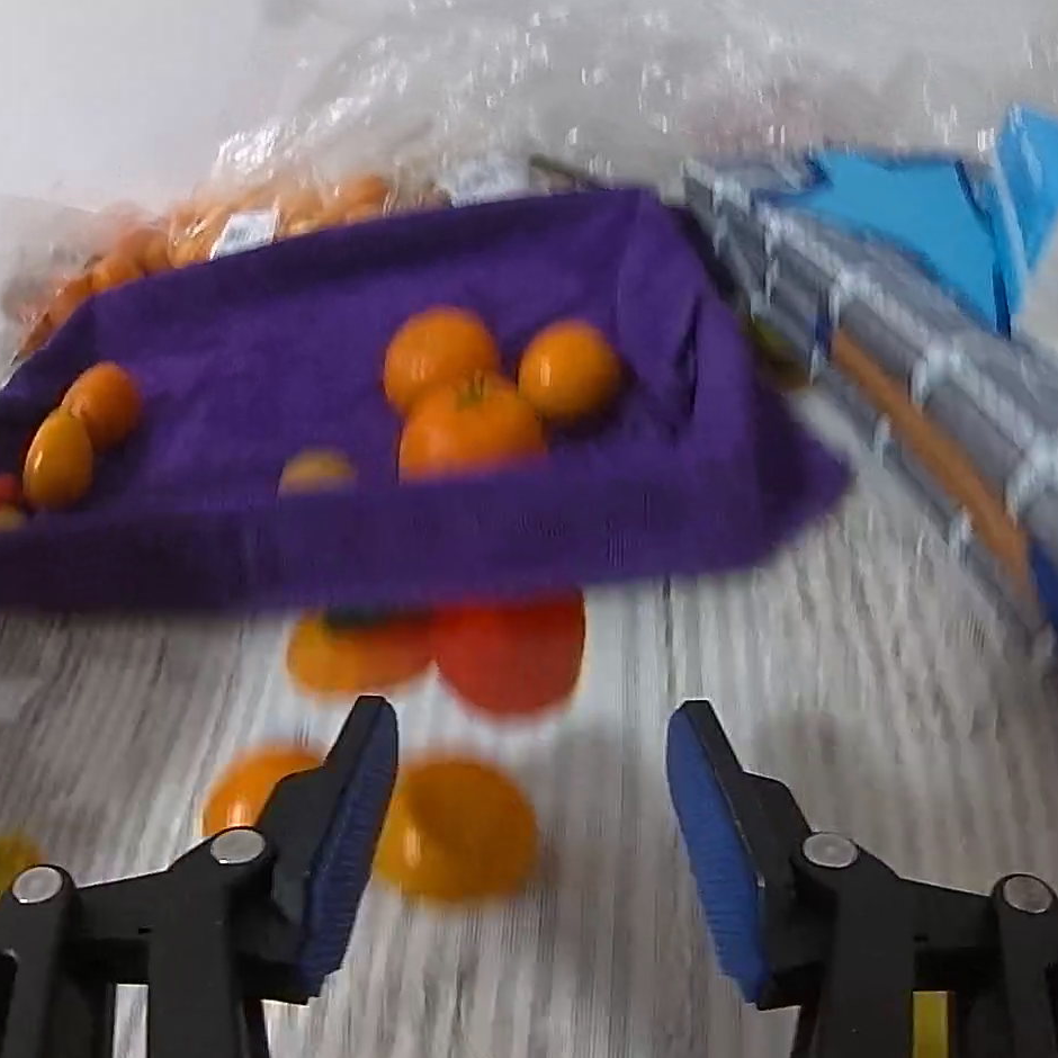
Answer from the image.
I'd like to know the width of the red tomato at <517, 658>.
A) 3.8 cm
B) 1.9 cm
A) 3.8 cm
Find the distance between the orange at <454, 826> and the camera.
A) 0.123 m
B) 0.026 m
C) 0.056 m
A) 0.123 m
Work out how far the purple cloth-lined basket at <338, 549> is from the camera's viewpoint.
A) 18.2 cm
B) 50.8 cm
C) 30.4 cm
A) 18.2 cm
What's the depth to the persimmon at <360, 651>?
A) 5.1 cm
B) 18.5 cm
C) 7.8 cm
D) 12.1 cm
B) 18.5 cm
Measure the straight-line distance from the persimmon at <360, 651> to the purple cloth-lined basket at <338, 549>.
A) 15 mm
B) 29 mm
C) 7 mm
B) 29 mm
